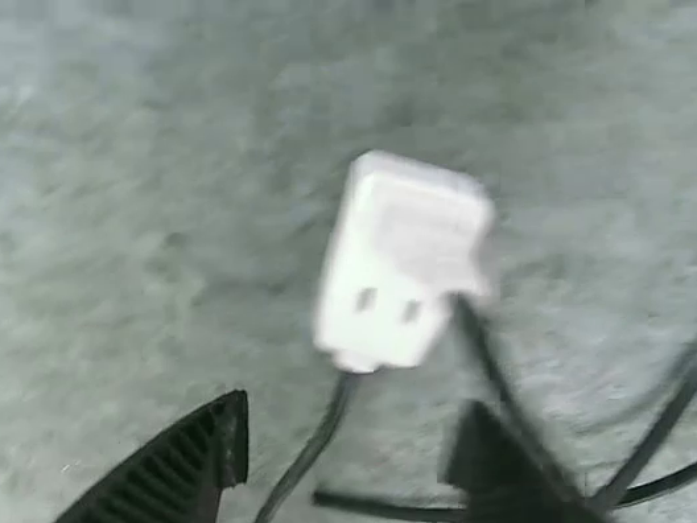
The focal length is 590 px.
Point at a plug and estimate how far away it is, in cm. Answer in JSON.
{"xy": [413, 221], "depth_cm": 13.5}
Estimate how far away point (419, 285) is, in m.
0.143
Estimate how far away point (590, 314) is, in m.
0.166
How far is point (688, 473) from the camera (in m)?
0.191
